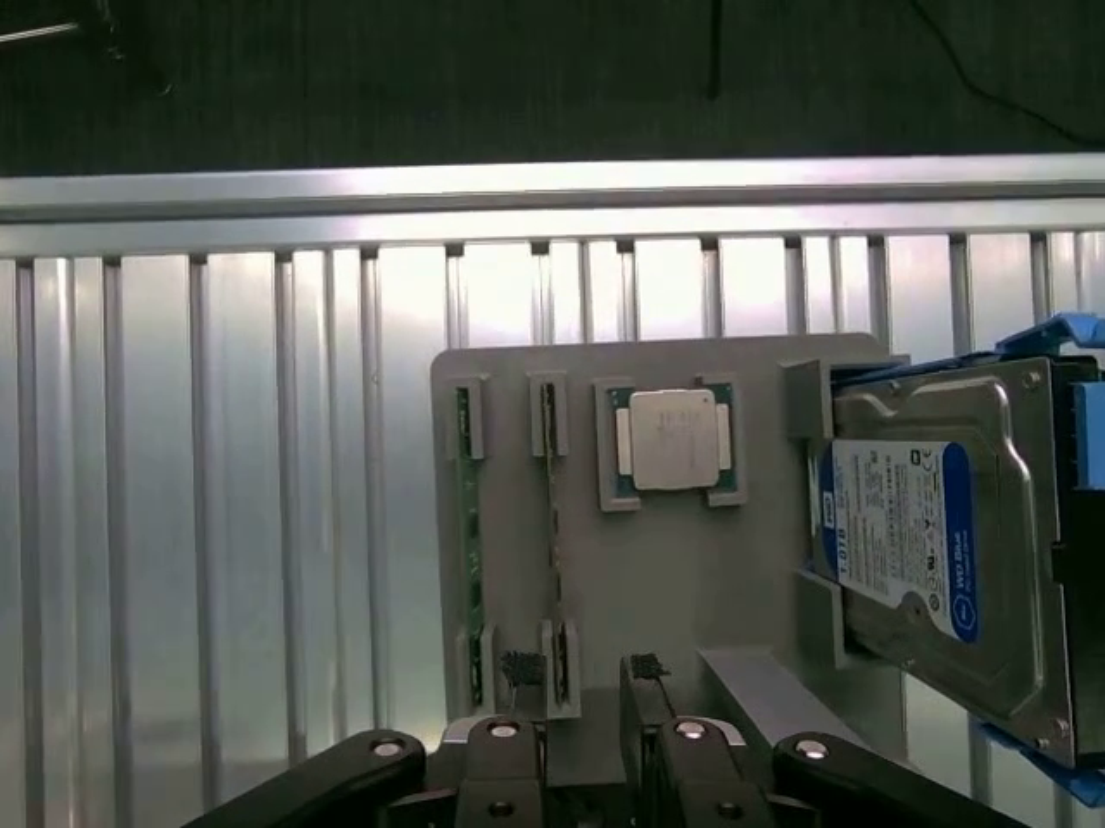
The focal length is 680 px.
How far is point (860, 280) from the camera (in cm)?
32.1
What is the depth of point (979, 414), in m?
0.188
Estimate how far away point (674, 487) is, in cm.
29.5
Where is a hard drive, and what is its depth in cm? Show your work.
Pixel: (957, 526)
Endpoints: (959, 368), (959, 701)
Apparent span = 701 − 368 = 333 px
Physical span ≈ 10.0 cm
Distance = focal length × physical span ÷ apparent span = 680 × 10.0 ÷ 333 = 20.4 cm
